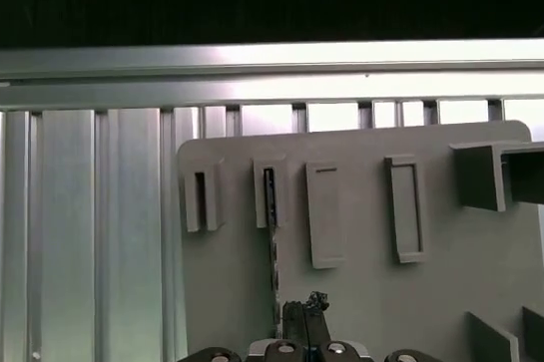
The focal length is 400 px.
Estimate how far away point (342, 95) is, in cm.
23.7
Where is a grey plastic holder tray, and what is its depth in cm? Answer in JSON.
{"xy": [408, 223], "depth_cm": 21.8}
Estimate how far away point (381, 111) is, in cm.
23.7
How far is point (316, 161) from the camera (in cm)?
22.7
